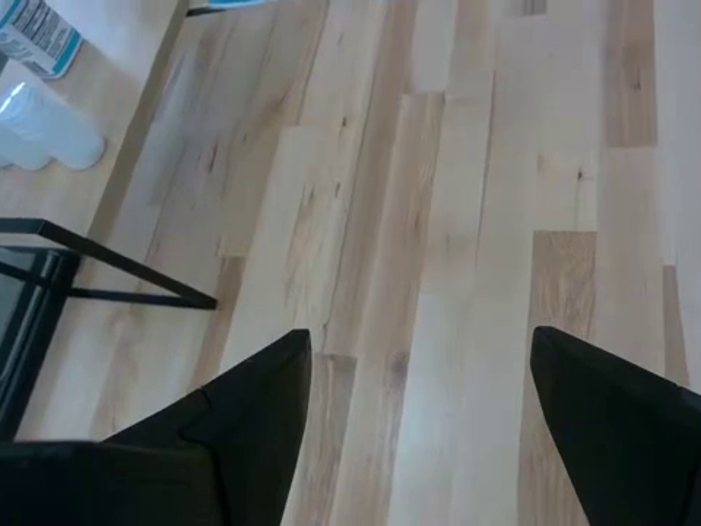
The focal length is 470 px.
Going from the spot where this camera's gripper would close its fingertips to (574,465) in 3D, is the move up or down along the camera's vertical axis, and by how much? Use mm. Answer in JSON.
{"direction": "down", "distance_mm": 17}

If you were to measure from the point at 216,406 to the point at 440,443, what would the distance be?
30.4cm

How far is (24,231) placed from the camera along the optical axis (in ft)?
1.015

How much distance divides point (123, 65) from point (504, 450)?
42.1 cm

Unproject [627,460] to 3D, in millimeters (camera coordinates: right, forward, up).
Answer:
(42, 68, -30)

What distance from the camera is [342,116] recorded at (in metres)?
0.486

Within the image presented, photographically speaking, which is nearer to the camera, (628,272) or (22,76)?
(628,272)

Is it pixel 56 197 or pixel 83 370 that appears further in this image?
pixel 83 370

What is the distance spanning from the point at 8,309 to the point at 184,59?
36.3 centimetres

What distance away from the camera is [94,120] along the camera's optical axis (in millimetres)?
385

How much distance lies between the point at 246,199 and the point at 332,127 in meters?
0.115

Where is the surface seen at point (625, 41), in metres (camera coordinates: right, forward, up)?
(0.240, 0.398, 0.193)

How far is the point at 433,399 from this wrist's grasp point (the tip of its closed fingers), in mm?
262

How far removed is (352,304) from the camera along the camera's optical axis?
406 millimetres

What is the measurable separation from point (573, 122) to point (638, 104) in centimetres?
5.2

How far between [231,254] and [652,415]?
1.450ft

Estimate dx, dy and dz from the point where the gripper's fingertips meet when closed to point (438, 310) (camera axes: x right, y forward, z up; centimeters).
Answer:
(5.5, 26.7, -1.8)

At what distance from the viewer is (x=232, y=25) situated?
607 millimetres

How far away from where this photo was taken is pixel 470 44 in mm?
459

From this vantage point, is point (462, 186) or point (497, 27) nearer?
point (462, 186)

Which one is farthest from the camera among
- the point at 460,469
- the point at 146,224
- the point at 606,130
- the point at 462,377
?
the point at 146,224

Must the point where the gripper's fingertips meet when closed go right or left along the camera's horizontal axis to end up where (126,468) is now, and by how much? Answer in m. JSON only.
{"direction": "left", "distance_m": 0.037}

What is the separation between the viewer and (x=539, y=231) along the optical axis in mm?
367

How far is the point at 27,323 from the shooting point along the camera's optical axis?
52.0 centimetres

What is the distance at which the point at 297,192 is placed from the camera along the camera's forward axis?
0.472 m

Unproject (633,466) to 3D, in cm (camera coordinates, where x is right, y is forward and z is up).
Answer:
(4.2, 6.7, -3.0)

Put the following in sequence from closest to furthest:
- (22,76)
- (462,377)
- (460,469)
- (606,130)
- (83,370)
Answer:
1. (460,469)
2. (462,377)
3. (606,130)
4. (22,76)
5. (83,370)
